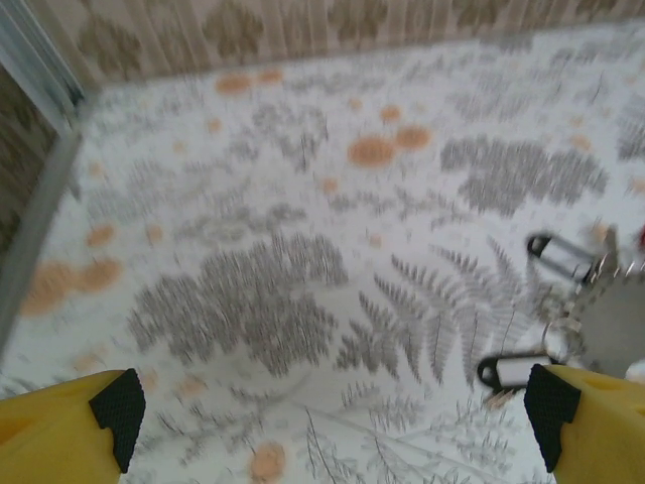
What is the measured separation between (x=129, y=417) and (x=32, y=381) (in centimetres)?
22.3

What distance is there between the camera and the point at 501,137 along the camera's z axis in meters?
0.345

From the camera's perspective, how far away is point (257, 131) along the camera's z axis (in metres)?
0.375

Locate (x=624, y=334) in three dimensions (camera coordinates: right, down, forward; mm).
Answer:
(185, 57, 241)

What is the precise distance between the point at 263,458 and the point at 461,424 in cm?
11.3

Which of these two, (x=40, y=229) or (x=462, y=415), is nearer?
(x=462, y=415)

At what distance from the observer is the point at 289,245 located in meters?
0.298

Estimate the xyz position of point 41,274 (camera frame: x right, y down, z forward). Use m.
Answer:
(-0.219, 0.025, 0.300)

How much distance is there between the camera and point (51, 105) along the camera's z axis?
453 mm

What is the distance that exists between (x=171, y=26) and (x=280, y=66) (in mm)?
128

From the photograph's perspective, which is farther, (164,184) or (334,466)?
(164,184)

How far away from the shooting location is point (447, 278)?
27.2 cm

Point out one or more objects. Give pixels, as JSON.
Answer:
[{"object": "blurred keyring", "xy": [613, 325]}]

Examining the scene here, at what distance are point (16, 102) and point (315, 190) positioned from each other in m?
0.353

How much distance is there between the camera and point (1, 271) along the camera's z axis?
0.331 metres

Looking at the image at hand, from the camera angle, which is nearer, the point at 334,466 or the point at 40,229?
the point at 334,466

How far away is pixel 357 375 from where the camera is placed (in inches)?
9.44

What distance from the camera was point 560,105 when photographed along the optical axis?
0.364 meters
